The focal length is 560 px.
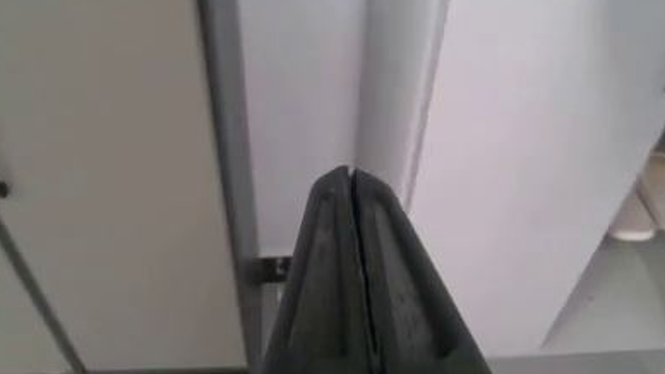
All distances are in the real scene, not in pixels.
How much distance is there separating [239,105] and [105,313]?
307 mm

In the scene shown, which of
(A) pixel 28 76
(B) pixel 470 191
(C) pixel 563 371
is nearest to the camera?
(A) pixel 28 76

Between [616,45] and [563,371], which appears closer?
[616,45]

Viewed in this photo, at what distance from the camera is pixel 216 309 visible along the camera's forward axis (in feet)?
2.251

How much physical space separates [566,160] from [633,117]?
69mm

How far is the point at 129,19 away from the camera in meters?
0.423

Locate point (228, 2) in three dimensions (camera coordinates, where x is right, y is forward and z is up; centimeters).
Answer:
(-10.1, 54.6, 17.8)

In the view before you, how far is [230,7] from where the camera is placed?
564mm

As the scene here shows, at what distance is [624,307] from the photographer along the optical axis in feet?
2.894

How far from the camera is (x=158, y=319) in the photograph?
69.2 centimetres

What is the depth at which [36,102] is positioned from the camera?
46.2cm

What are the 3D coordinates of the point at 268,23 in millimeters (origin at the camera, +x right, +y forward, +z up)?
(-83, 720, 208)

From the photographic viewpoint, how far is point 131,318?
68.4cm

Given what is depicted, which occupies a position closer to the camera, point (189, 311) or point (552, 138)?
point (552, 138)

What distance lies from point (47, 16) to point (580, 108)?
456 mm

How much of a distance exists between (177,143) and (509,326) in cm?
51.9

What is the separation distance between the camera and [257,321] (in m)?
0.871
